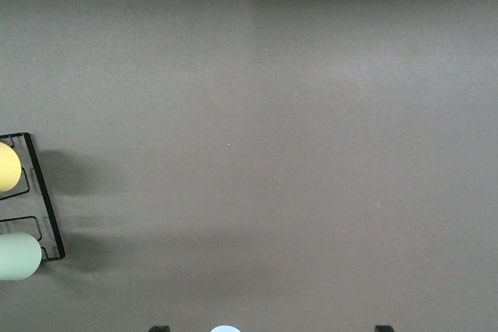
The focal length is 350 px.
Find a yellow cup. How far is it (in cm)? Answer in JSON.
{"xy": [11, 166], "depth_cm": 51.3}
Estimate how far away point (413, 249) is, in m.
0.605
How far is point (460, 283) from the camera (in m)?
0.618
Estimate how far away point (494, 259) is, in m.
0.604
